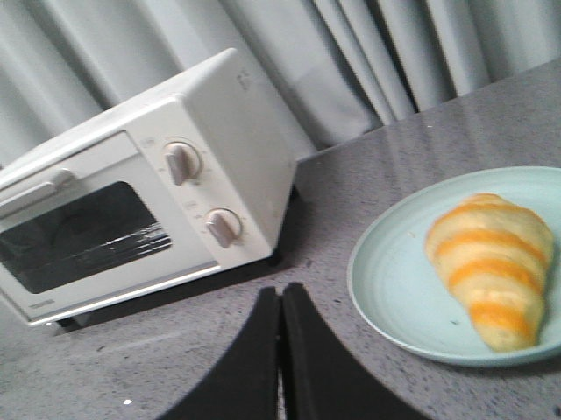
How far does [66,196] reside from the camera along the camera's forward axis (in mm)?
441

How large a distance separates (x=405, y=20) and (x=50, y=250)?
54.0 cm

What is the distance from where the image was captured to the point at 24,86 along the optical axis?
2.429ft

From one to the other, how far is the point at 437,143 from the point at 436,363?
0.327m

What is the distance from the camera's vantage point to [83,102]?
29.26 inches

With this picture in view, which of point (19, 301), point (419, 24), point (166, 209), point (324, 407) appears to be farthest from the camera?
point (419, 24)

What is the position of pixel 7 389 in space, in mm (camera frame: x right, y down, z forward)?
(-326, 223, 508)

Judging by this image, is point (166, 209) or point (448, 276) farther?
point (166, 209)

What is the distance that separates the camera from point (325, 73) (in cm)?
65.8

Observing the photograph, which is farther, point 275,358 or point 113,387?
point 113,387

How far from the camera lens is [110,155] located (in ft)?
1.327

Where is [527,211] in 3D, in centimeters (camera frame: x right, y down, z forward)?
(16.9, 0.7, 30.2)

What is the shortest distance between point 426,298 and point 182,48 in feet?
1.735

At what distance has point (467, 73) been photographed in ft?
2.017

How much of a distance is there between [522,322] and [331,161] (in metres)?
0.417

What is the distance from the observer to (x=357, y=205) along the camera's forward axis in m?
0.497

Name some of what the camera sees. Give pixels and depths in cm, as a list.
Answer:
- pale green plate (394, 289): 34.6 cm
- bread (491, 262): 27.4 cm

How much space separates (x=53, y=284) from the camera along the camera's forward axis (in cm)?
52.2
